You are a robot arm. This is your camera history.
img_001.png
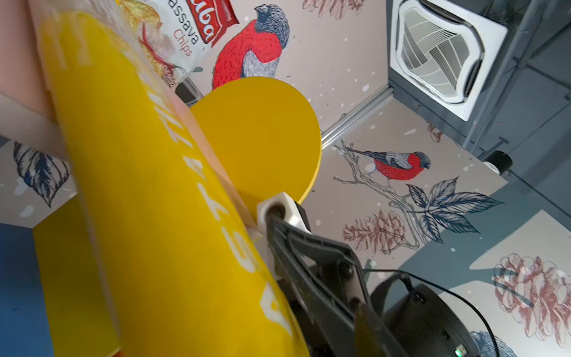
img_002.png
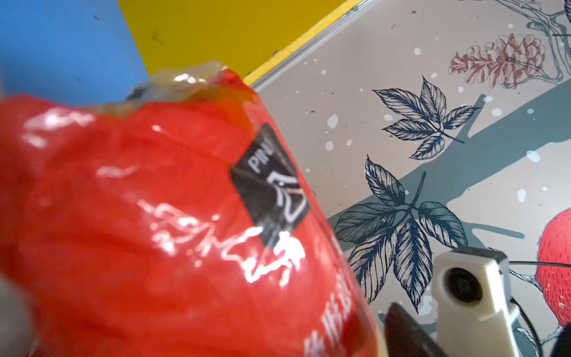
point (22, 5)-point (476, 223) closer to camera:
point (22, 5)
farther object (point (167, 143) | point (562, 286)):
point (562, 286)
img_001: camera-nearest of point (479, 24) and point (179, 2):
point (179, 2)
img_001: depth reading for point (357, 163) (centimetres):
89
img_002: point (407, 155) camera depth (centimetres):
65
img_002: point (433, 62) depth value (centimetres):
64
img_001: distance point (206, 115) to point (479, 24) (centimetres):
216
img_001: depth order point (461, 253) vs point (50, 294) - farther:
point (461, 253)
